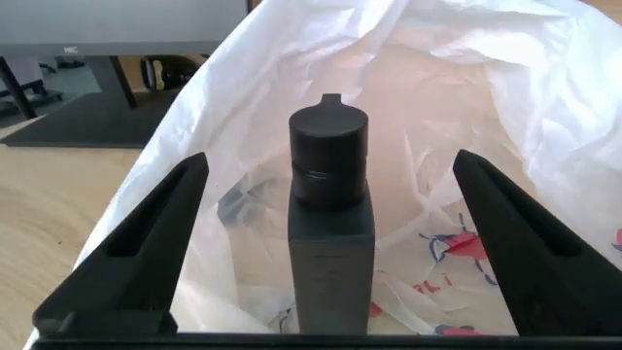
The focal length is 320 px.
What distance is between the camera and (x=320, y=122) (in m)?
0.105

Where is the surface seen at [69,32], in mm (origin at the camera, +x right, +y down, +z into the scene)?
(-315, -190, 412)

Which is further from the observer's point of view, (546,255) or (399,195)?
(399,195)

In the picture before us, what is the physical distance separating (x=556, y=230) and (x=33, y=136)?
576 mm

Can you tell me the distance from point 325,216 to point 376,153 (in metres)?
0.142

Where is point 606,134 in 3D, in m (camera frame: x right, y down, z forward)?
(0.160, -0.024, 0.172)

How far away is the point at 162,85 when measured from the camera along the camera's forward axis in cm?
56.7

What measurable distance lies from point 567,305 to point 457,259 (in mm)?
150

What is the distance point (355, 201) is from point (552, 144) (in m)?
0.152

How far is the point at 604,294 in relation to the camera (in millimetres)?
65

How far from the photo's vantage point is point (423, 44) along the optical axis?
18.7 cm

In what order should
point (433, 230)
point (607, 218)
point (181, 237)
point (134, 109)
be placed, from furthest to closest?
point (134, 109), point (433, 230), point (607, 218), point (181, 237)

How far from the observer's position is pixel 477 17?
0.172 metres

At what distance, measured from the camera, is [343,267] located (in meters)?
0.106

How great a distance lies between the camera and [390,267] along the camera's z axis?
20.7 centimetres

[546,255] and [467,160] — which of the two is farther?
[467,160]

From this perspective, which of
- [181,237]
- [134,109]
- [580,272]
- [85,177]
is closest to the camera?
[580,272]

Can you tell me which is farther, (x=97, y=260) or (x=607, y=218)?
(x=607, y=218)

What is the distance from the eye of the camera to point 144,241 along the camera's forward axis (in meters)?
0.077

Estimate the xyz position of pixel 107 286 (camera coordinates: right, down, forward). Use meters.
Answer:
(-0.042, 0.022, 0.065)

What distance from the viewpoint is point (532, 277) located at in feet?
0.258

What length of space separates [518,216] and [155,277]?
0.095 metres

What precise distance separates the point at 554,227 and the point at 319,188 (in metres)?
0.066
